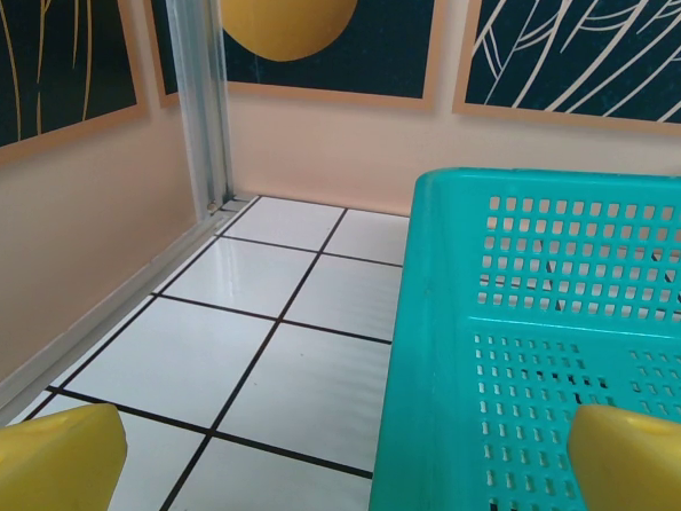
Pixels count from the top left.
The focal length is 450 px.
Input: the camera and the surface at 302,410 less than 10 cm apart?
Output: No.
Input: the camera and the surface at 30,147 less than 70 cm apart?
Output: Yes.
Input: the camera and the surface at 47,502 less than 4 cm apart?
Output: No.
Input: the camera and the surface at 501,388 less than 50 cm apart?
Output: Yes.
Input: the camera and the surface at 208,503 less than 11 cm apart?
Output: No.
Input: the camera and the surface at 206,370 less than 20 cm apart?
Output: No.
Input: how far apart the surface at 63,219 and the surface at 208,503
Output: 25.6 cm.
